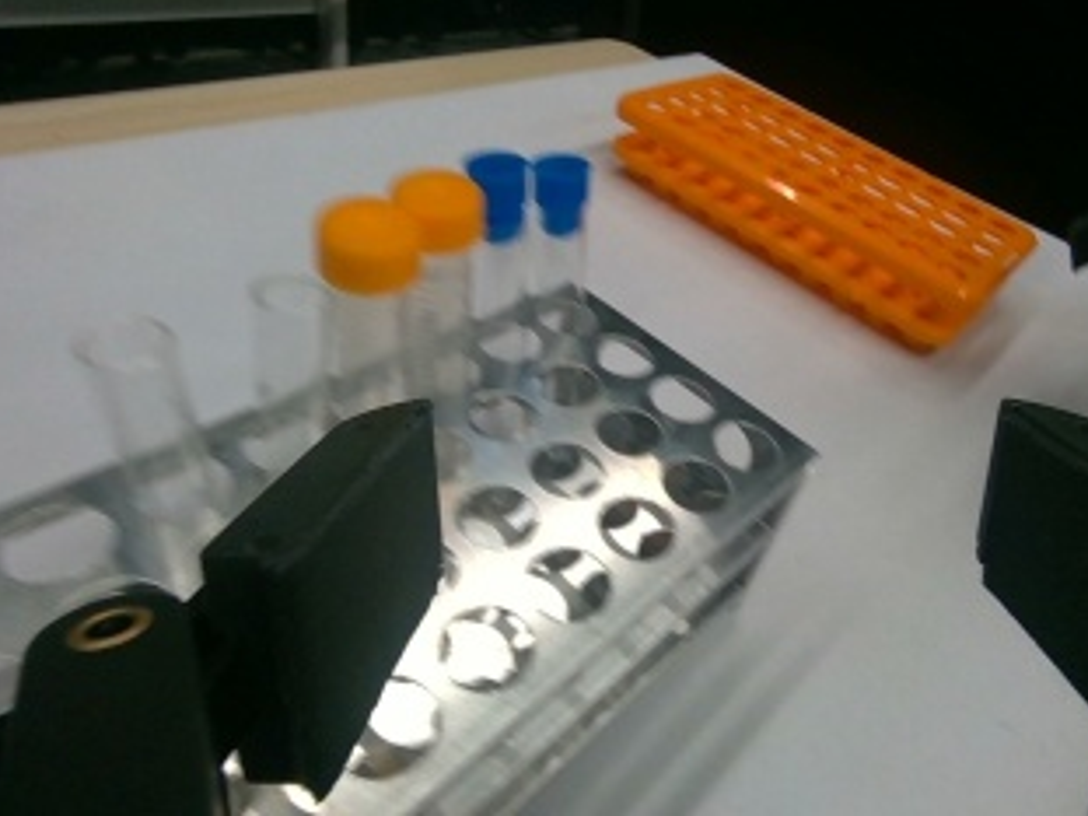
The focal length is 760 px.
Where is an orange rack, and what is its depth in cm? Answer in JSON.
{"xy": [893, 243], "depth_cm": 39.4}
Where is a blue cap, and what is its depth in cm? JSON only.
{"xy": [564, 169], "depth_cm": 20.6}
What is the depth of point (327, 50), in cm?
174.6
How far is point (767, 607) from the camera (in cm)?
26.4
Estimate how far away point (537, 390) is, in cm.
20.8
